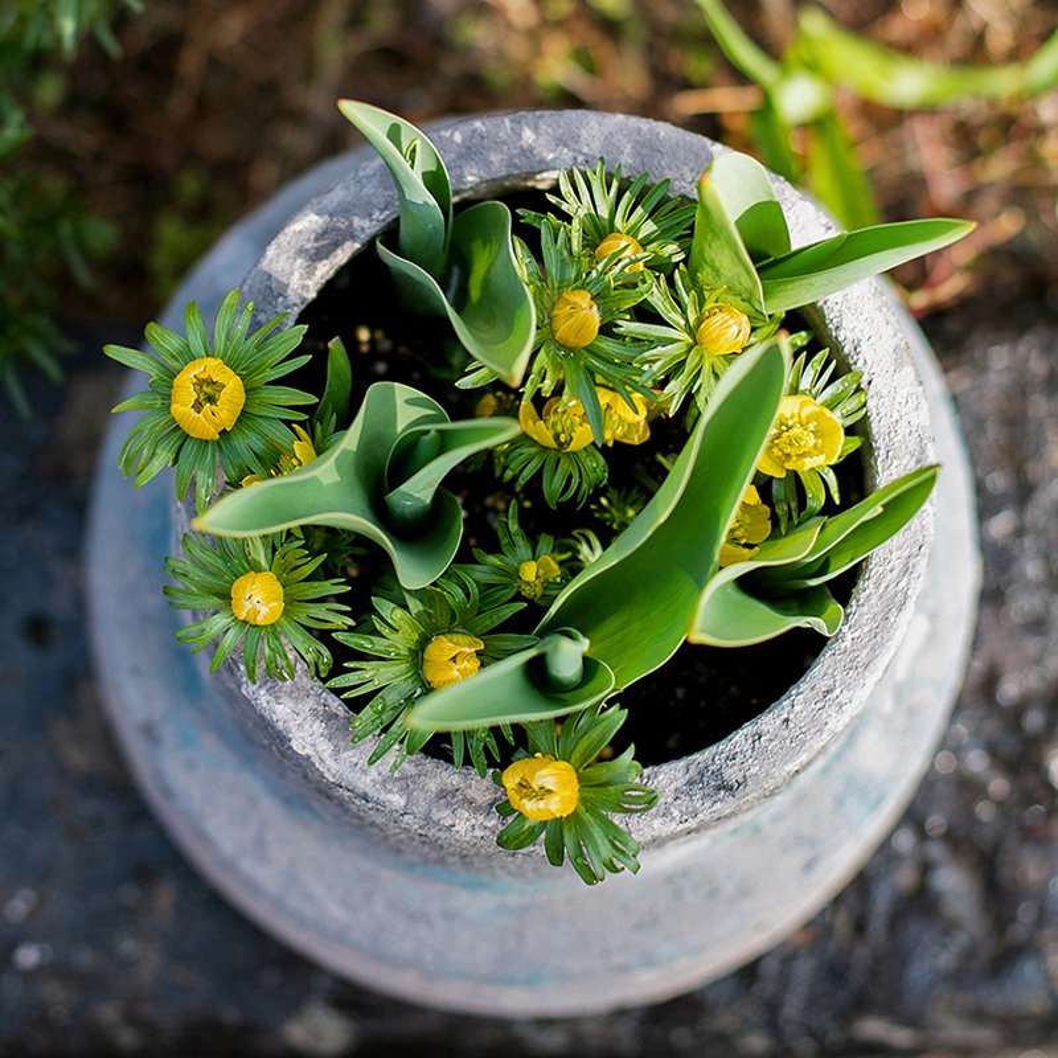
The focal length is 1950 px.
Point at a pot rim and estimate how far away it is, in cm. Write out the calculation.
Location: (757, 741)
Opposite edges: (587, 111), (646, 847)
Size in pixels = √((646 - 587)² + (847 - 111)²) = 738 px
Physical size ≈ 17.2 cm
Distance from the camera = focal length · physical size / size in pixels = 1950 · 17.2 / 738 = 45.4 cm
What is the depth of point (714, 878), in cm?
57.4
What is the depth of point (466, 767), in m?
0.445
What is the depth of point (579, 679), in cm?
42.6
